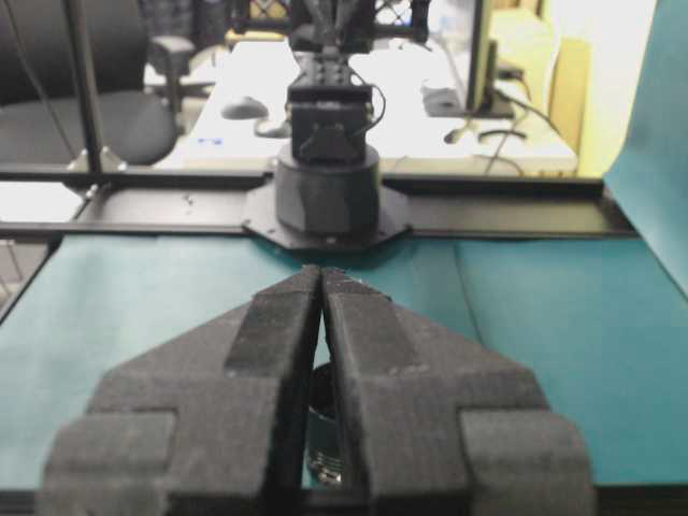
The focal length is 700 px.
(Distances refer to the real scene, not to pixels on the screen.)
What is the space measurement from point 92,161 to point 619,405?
0.56m

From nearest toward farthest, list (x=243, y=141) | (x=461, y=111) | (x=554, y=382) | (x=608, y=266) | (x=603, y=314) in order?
1. (x=554, y=382)
2. (x=603, y=314)
3. (x=608, y=266)
4. (x=243, y=141)
5. (x=461, y=111)

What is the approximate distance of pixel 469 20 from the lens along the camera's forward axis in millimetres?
1061

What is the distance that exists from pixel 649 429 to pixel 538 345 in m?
0.10

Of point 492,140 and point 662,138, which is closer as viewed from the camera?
point 662,138

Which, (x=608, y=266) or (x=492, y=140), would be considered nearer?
(x=608, y=266)

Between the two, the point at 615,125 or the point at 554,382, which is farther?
the point at 615,125

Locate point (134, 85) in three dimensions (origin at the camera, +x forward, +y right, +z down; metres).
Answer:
(1.568, -0.460, -0.411)

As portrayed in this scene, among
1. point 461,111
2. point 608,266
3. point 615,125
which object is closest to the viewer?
point 608,266

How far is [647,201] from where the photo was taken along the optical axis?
0.66m

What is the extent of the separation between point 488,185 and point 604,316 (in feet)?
0.81

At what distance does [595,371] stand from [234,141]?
699 millimetres

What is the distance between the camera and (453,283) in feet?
1.92

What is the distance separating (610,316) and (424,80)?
0.90 meters

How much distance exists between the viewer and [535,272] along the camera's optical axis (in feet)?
1.99

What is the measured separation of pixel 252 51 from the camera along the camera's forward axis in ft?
4.92

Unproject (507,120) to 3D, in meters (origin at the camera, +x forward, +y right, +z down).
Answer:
(1.163, 0.280, -0.246)

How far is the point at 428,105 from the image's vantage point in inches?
46.71

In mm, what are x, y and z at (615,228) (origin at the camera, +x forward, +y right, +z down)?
(693, 273, -40)

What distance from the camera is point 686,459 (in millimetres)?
413

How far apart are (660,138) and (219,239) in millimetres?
411

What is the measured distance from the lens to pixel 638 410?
45.1cm

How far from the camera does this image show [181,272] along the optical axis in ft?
1.92
